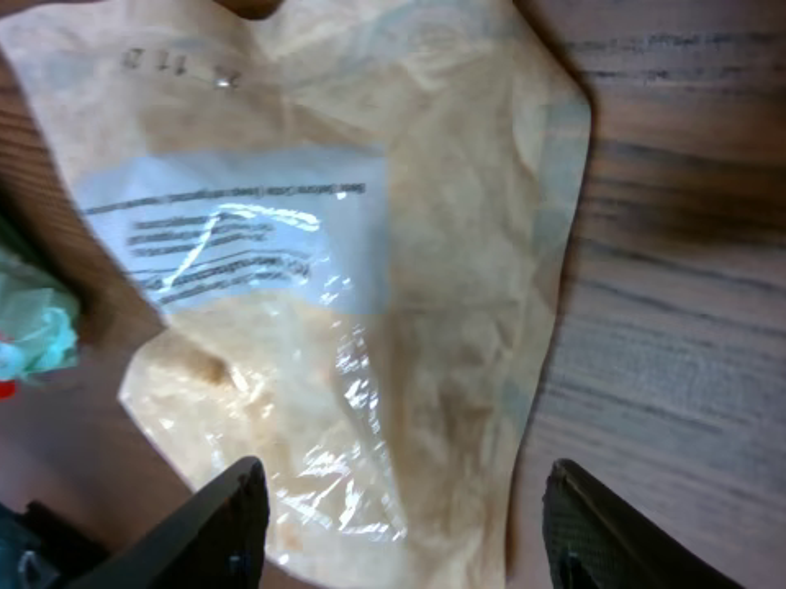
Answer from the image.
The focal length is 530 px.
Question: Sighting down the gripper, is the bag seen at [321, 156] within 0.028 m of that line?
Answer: nope

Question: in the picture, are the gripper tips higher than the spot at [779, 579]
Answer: yep

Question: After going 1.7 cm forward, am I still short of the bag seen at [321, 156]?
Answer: yep

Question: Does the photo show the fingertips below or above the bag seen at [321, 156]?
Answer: below

